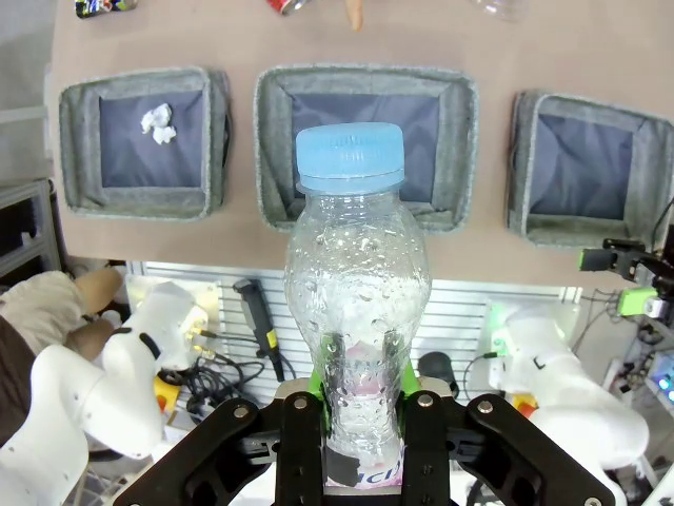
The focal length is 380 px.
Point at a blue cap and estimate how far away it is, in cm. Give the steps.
Pixel: (350, 158)
Endpoints: (297, 162), (404, 155)
Apparent span = √((404 − 297)² + (162 − 155)²) = 107 px
True span ≈ 2.9 cm
Distance = focal length × true span ÷ apparent span = 380 × 2.9 ÷ 107 = 10.3 cm
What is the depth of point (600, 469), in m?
0.409
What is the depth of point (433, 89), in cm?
49.5
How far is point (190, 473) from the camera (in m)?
0.081
